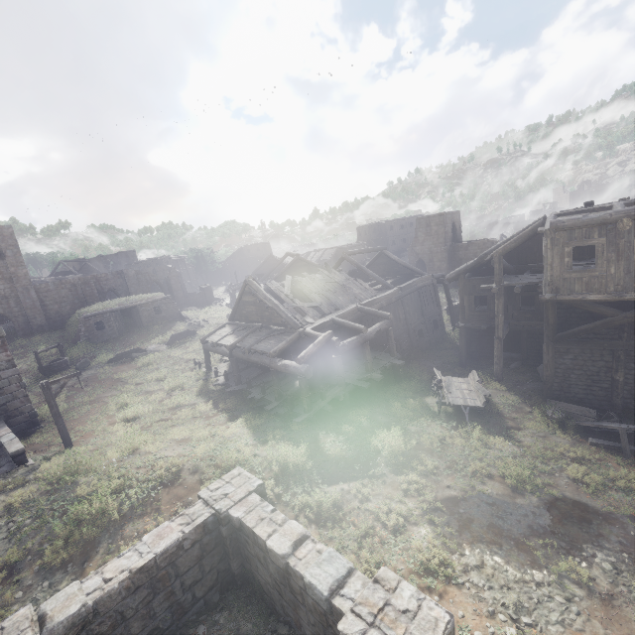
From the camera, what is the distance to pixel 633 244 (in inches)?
452

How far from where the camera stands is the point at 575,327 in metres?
14.4

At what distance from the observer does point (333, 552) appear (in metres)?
6.18

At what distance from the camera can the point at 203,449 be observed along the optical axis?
13.3m

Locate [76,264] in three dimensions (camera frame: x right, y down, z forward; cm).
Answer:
(-5892, -1300, 7775)

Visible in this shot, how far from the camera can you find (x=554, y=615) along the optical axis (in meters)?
6.98

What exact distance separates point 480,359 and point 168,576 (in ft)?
70.3

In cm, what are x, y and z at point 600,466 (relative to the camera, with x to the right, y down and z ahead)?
(1006, 531, 1128)

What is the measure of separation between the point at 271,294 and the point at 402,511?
45.8 feet

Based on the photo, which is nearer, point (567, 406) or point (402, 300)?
point (567, 406)

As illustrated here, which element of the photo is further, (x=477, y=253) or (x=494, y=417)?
(x=477, y=253)

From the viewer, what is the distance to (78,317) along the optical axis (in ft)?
97.6

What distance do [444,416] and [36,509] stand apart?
15.8 meters

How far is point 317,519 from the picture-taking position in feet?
32.8

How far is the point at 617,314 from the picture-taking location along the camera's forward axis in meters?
12.9

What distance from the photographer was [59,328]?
1350 inches

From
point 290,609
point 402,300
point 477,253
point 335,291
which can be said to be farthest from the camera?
point 477,253

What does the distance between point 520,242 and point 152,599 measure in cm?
1862

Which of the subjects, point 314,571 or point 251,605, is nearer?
point 314,571

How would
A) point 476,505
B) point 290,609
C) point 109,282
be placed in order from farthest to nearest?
point 109,282 → point 476,505 → point 290,609

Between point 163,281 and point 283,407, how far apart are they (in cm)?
4549

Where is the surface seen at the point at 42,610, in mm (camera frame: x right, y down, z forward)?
(-5176, 5512, 5969)

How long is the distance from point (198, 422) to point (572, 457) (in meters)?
16.5
